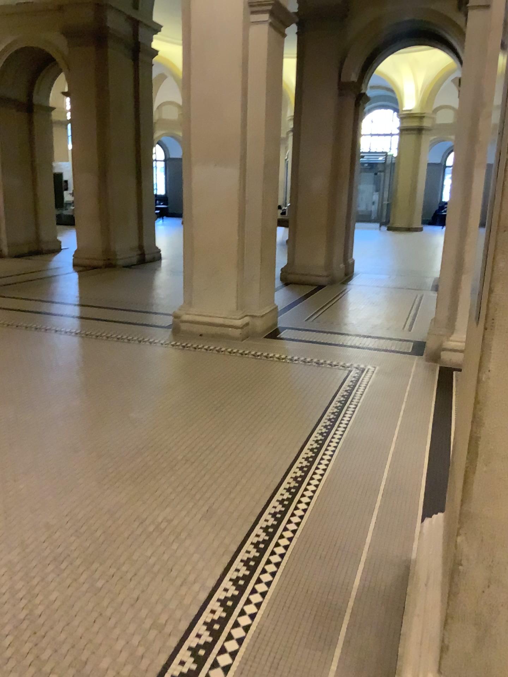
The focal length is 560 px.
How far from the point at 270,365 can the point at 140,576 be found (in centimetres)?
285

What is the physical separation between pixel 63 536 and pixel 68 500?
0.31 meters

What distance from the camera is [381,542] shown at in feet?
8.09

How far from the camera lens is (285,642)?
6.26 ft

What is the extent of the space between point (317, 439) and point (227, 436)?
0.56m

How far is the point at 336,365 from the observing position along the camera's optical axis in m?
4.89

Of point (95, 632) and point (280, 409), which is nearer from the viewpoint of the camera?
point (95, 632)

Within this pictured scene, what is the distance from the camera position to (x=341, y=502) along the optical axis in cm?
278

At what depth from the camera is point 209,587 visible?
2.15m

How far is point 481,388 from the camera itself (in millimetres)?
1533

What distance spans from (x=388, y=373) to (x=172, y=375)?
5.89ft

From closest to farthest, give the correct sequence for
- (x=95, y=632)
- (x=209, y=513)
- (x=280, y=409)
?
1. (x=95, y=632)
2. (x=209, y=513)
3. (x=280, y=409)

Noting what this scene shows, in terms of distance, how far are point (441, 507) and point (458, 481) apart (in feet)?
4.32

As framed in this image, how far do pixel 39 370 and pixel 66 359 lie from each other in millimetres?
306

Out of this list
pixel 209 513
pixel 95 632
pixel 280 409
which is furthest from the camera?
pixel 280 409

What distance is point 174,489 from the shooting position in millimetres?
2857

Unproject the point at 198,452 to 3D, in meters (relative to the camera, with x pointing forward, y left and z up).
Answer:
(3.28, 0.32, -0.71)

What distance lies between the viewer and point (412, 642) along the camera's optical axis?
1.75 metres

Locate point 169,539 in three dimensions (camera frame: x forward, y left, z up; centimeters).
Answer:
(244, 36, -90)

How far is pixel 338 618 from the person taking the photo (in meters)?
2.02

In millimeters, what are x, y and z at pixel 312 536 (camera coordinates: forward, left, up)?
(2496, -263, -913)

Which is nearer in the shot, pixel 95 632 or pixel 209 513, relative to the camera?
pixel 95 632
